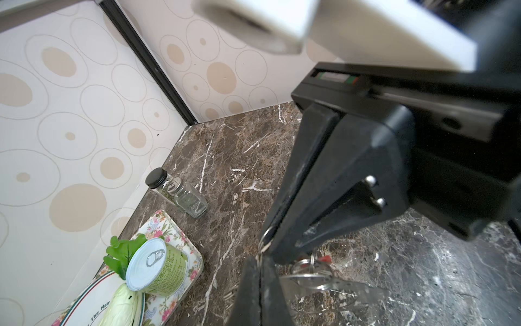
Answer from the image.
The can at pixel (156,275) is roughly 9.4 centimetres across.
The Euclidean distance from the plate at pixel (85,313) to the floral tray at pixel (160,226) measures 17.6 centimetres.
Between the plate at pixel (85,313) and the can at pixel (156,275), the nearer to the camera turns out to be the can.
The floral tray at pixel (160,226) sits 42.5 centimetres from the camera.
